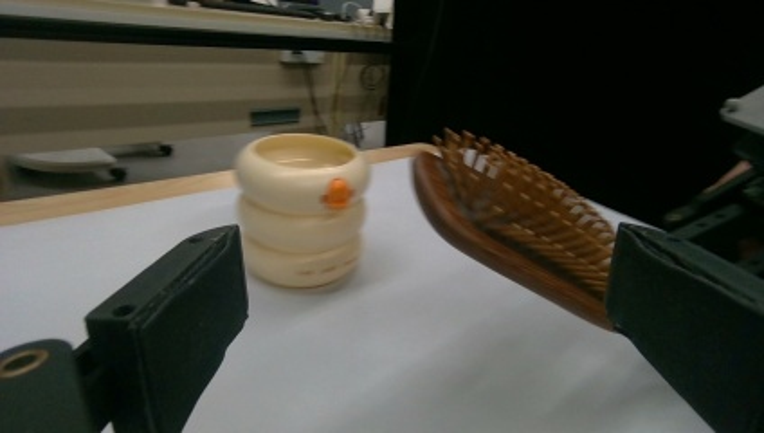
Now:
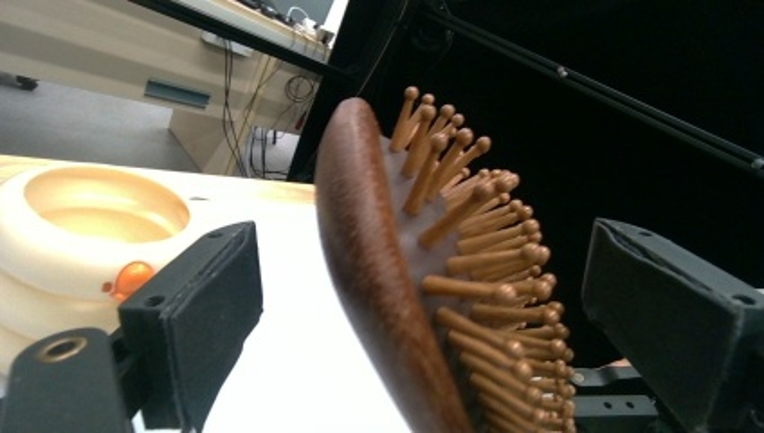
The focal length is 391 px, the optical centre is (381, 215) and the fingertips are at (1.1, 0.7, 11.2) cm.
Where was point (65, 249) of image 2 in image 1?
[293, 178]
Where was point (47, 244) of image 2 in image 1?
[282, 177]
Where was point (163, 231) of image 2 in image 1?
[343, 161]
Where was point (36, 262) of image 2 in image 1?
[279, 191]
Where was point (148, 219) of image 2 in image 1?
[331, 158]
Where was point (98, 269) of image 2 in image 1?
[315, 187]
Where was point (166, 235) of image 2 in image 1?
[346, 162]
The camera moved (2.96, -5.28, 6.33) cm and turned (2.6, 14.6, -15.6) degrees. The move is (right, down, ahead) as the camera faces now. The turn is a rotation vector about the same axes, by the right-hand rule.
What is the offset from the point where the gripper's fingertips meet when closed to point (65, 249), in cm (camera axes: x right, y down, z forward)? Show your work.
Same point in image 1: (293, 178)
Lens distortion: small
Without the rotation = (293, 178) rotated by (-2.6, -14.6, 15.6) degrees = (194, 155)
Shift in x = 194 − 65 = 129 px
Pixels from centre = 194 − 381 = -187 px
Depth = (focal length × move right − pixels from centre × move ahead) / shift = (391 × 2.96 − (-187) × 6.33) / 129 = (1157.36 − (-1183.71)) / 129 = 2341.07 / 129 = 18.1 cm
Right of the camera ≈ -14.8 cm
Down from the camera ≈ 1.6 cm
Offset = (right, down, depth) − fingertips = (-14.8, 1.6, 18.1) − (1.1, 0.7, 11.2) = (-15.9, 0.9, 6.9) cm
Would the fingertips close on that exact spot? no
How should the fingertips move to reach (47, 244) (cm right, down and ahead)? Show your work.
Same point in image 1: (282, 177)
Lens distortion: small
Without the rotation = (282, 177) rotated by (-2.6, -14.6, 15.6) degrees = (182, 150)
Shift in x = 182 − 47 = 135 px
Pixels from centre = 182 − 381 = -199 px
Depth = (focal length × move right − pixels from centre × move ahead) / shift = (391 × 2.96 − (-199) × 6.33) / 135 = (1157.36 − (-1259.67)) / 135 = 2417.03 / 135 = 17.9 cm
Right of the camera ≈ -15.5 cm
Down from the camera ≈ 1.3 cm
Offset = (right, down, depth) − fingertips = (-15.5, 1.3, 17.9) − (1.1, 0.7, 11.2) = (-16.6, 0.6, 6.7) cm
Would the fingertips close on that exact spot? no
